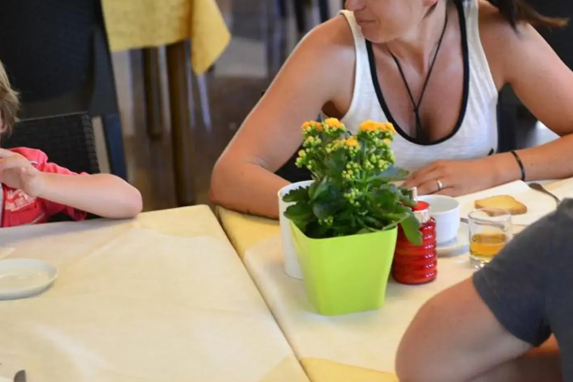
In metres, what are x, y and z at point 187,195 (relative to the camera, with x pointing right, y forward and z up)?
(-0.30, 4.05, -0.01)

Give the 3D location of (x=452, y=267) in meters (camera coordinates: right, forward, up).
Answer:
(0.24, 1.94, -0.11)

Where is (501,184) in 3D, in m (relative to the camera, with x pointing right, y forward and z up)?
(0.37, 2.27, 0.01)

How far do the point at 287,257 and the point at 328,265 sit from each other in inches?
6.8

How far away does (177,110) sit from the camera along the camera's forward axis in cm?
402

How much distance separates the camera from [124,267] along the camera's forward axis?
2.01m

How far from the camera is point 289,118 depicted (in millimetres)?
2380

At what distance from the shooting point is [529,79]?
2.47 meters

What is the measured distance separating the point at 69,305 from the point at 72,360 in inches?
7.2

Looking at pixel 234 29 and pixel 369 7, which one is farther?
pixel 234 29

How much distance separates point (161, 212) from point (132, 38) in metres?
1.77

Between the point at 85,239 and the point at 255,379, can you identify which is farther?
the point at 85,239

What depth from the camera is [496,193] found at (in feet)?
7.20

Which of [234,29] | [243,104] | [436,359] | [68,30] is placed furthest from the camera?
[234,29]

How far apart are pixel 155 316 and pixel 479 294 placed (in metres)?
0.54

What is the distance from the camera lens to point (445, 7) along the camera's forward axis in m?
2.46

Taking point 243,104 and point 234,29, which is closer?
point 243,104

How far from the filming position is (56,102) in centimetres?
367

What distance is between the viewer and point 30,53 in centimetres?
355

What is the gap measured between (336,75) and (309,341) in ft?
2.59

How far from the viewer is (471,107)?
2463 millimetres

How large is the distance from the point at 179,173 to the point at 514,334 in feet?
8.68

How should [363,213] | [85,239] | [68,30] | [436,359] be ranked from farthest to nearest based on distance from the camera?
[68,30], [85,239], [363,213], [436,359]
